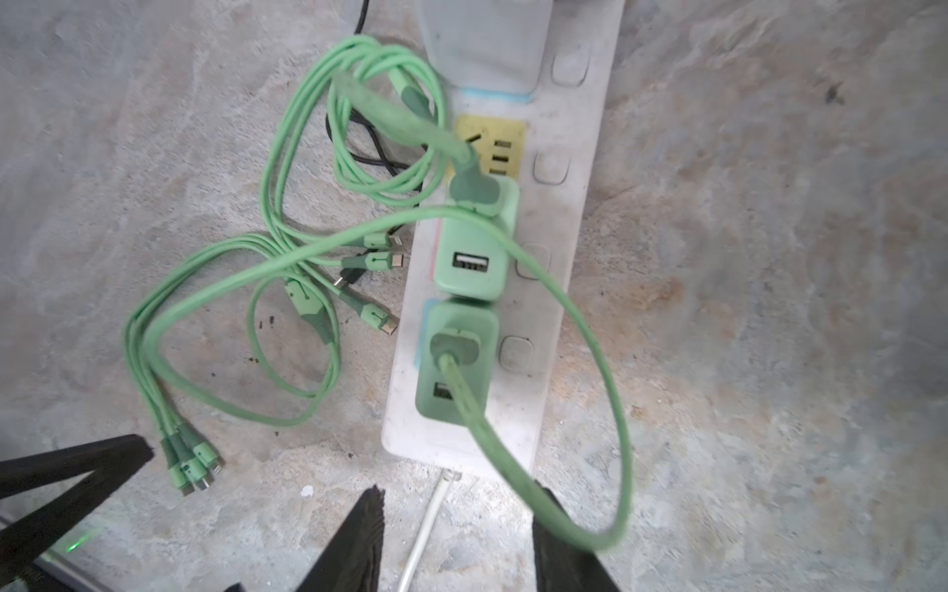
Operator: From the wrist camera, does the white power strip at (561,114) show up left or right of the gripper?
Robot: right
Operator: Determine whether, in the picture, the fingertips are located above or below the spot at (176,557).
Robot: above
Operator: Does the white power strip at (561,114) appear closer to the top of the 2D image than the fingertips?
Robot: yes
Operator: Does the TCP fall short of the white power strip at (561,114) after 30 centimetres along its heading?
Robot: no
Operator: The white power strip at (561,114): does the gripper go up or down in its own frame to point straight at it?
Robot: up
